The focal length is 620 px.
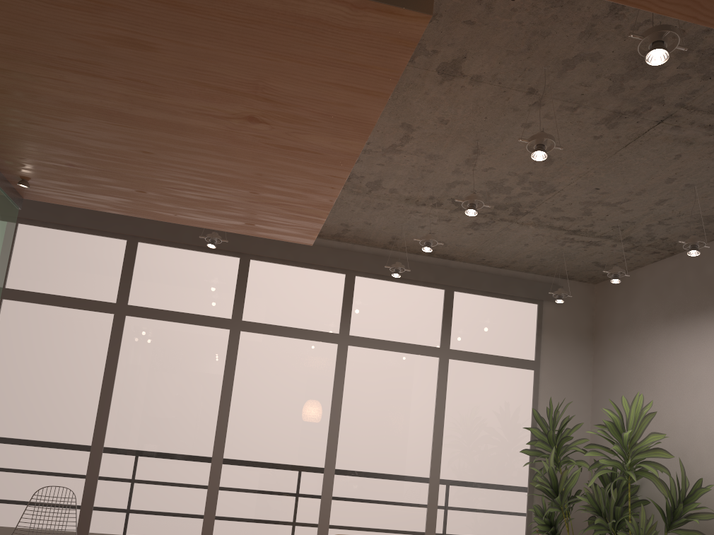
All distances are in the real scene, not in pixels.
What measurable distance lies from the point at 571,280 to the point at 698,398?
6.49 feet

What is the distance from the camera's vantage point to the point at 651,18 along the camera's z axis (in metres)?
2.75

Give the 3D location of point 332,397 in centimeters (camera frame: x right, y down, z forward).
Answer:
(-23, 122, 576)

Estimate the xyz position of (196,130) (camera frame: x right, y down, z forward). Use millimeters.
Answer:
(-609, -518, 2434)

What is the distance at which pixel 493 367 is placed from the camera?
618cm

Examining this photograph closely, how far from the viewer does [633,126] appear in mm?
3586

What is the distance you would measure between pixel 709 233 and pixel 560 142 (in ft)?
6.50

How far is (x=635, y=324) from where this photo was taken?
5869 millimetres

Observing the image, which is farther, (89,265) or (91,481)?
(89,265)

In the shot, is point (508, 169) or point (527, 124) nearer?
point (527, 124)

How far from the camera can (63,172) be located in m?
3.00

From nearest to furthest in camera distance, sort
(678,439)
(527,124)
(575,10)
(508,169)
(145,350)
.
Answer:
(575,10)
(527,124)
(508,169)
(678,439)
(145,350)

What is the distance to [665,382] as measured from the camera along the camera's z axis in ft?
17.4

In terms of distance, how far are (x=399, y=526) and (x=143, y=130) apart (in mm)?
4453

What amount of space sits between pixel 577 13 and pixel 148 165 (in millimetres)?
1961

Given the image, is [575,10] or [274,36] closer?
[274,36]

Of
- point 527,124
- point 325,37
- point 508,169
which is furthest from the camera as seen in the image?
point 508,169

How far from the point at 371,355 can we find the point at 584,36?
3.68m

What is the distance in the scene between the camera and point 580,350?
6.44 meters

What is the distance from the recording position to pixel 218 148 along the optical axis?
8.42ft

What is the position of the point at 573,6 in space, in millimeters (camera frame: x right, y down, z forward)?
(907, -1085, 2734)

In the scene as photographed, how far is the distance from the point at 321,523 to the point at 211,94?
4382mm

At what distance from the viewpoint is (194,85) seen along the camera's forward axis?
213 cm
